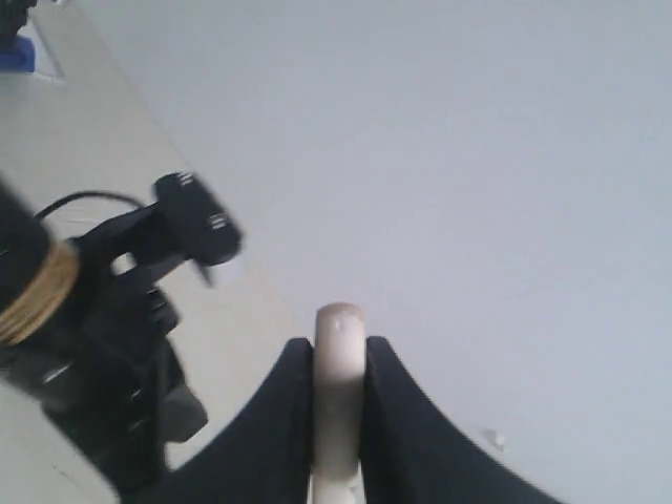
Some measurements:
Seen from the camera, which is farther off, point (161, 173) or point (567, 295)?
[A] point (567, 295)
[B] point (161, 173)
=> [B]
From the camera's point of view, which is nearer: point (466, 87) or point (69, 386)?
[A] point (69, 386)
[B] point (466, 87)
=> [A]
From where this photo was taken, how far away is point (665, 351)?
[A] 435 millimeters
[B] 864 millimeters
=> [A]
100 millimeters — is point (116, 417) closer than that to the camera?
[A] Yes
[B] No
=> [B]
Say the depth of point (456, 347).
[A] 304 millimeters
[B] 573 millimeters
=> [B]
